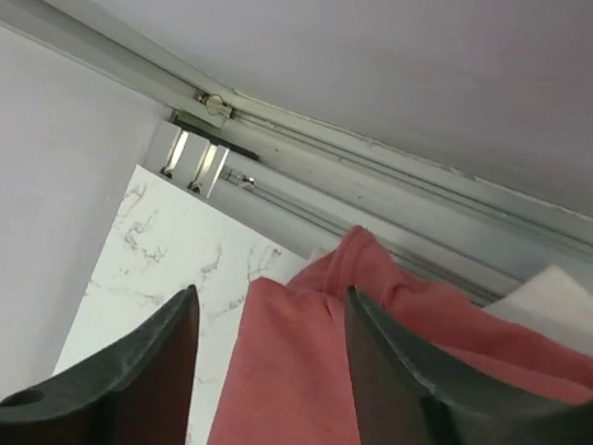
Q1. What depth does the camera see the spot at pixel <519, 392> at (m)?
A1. Around 0.076 meters.

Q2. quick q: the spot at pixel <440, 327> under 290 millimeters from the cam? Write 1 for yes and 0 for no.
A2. 1

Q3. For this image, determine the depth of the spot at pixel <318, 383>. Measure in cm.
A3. Its depth is about 18.7 centimeters.

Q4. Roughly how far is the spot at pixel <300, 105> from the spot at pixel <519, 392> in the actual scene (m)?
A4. It's about 0.224 meters.

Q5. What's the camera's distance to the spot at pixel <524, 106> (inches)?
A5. The depth is 5.0 inches.

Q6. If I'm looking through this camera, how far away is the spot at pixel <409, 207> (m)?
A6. It's 0.272 meters away.

